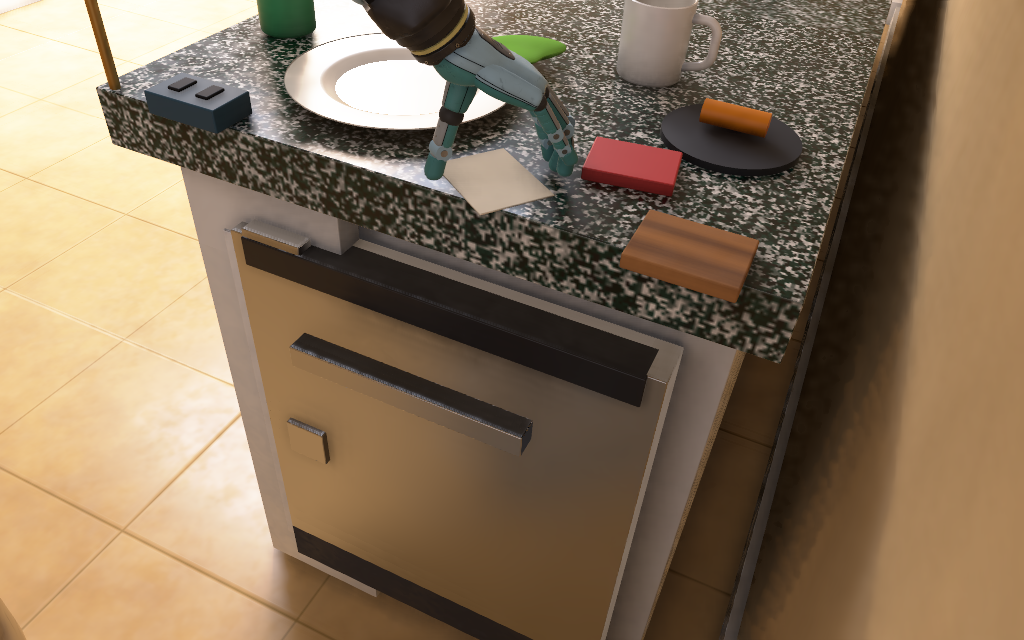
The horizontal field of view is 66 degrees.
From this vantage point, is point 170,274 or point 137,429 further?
point 170,274

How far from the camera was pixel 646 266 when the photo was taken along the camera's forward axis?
2.125ft

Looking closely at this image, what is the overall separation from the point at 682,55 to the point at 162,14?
325.8 centimetres

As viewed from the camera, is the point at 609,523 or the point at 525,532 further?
the point at 525,532

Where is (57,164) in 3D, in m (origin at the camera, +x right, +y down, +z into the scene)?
(-1.431, -0.490, 2.471)

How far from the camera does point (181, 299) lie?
6.593 ft

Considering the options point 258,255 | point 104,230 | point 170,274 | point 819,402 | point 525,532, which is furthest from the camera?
point 104,230

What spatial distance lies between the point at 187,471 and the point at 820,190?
52.90 inches

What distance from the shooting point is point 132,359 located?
1.84 m

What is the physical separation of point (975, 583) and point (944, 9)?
1.47 meters

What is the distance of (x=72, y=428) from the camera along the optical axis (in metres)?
1.67

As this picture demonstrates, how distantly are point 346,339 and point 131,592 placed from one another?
31.76 inches

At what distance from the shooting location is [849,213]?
7.309ft

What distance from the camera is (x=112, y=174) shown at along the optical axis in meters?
2.44

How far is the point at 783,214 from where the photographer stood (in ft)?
2.43

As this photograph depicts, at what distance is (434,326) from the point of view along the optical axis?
847 millimetres

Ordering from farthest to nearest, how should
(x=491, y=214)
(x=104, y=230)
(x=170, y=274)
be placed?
(x=104, y=230)
(x=170, y=274)
(x=491, y=214)

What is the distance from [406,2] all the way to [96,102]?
268.1 centimetres

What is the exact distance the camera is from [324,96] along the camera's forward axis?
0.84 meters

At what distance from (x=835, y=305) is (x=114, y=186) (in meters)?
2.07

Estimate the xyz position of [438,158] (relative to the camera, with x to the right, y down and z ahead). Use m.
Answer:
(-0.067, -0.148, 0.719)

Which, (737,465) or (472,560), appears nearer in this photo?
(472,560)

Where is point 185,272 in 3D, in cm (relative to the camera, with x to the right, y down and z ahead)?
(-87.1, -12.7, 209.5)
